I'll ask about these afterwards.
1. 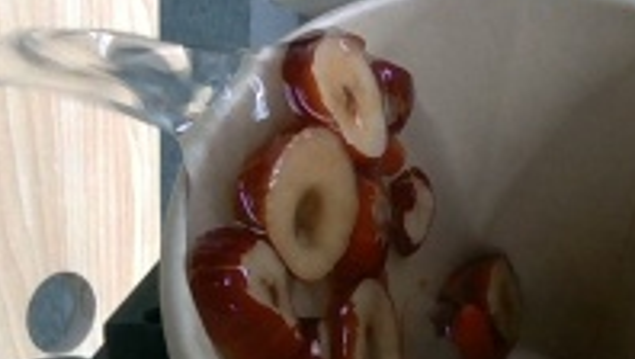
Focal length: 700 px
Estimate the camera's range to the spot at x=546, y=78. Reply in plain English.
Depth: 4.3 in.
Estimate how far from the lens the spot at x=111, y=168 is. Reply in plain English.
It's roughly 18.8 in from the lens.
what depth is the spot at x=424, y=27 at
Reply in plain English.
It's 4.0 in away.
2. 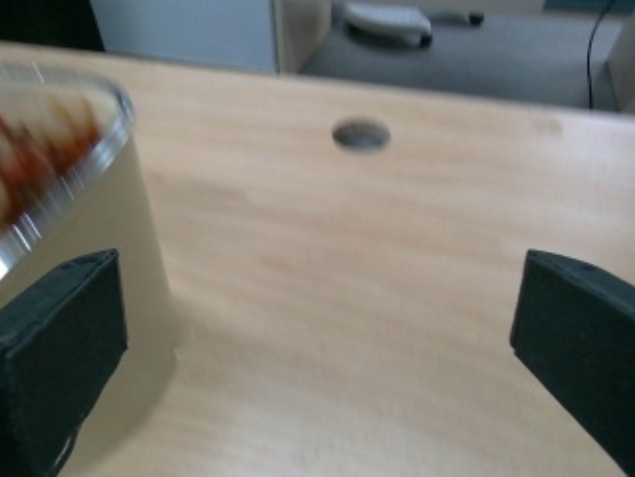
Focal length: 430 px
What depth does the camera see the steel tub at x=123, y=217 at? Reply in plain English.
Its depth is about 6.1 in.
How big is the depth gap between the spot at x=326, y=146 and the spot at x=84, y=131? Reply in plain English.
Depth difference is 7.5 in.
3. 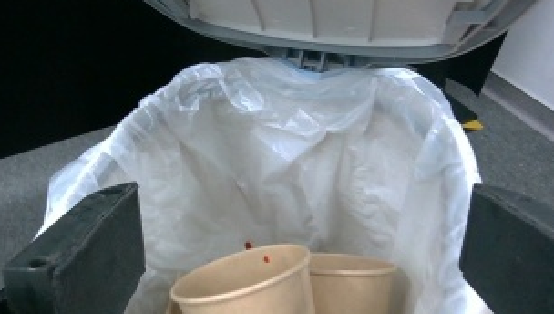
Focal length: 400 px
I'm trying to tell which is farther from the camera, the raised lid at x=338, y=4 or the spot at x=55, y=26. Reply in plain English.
I'd go with the spot at x=55, y=26.
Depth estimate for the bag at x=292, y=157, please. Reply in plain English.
Around 11.0 in.
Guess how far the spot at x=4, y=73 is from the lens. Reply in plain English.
45.0 in from the camera.
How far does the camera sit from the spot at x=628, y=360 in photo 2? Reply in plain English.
Somewhere near 2.8 in.
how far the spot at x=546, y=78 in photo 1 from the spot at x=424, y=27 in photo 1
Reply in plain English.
That's roughly 0.9 in.
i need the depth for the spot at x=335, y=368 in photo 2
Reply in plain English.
It's 8.9 in away.
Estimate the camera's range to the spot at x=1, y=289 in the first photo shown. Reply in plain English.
About 16.1 in from the camera.
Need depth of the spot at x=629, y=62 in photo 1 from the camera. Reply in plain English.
That's 4.0 in.
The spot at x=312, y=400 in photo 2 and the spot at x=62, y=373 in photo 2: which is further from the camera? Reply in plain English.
Farther: the spot at x=312, y=400 in photo 2
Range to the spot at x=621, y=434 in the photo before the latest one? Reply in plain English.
About 2.8 in from the camera.
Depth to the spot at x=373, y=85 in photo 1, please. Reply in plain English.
The spot at x=373, y=85 in photo 1 sits about 3.7 in away.
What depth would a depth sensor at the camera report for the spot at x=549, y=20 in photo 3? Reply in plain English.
53.8 in or so.
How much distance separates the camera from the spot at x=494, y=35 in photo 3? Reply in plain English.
About 7.4 in from the camera.
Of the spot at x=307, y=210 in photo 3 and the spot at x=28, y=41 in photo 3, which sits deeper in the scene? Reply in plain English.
The spot at x=28, y=41 in photo 3 sits farther back.
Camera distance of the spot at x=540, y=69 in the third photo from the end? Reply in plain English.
4.3 in.
